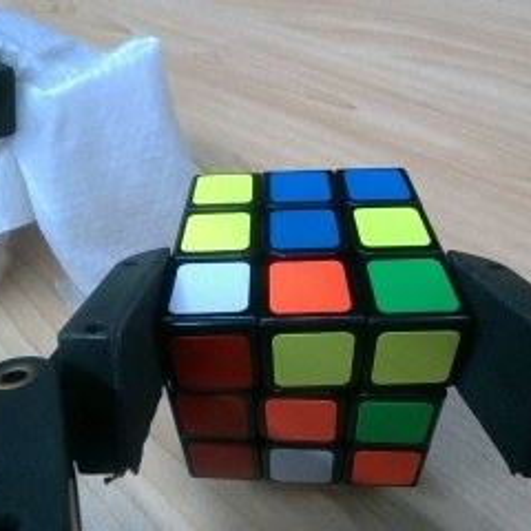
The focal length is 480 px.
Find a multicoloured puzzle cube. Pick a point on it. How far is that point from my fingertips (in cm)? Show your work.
Where the fingertips would meet: pixel (296, 293), depth ≈ 11.2 cm
Multicoloured puzzle cube: pixel (315, 321), depth ≈ 7.4 cm
Forward = object depth - fingertip depth = 7.4 - 11.2 = -3.8 cm
Right of the fingertips ≈ 0.0 cm
Down from the fingertips ≈ 0.2 cm
Distance = √(forward² + right² + down²) = √((-3.8)² + 0.0² + 0.2²) = 3.8 cm
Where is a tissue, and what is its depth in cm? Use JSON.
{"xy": [87, 173], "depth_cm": 14.6}
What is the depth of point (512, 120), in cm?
20.8
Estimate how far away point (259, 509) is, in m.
0.131
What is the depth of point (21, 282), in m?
0.197
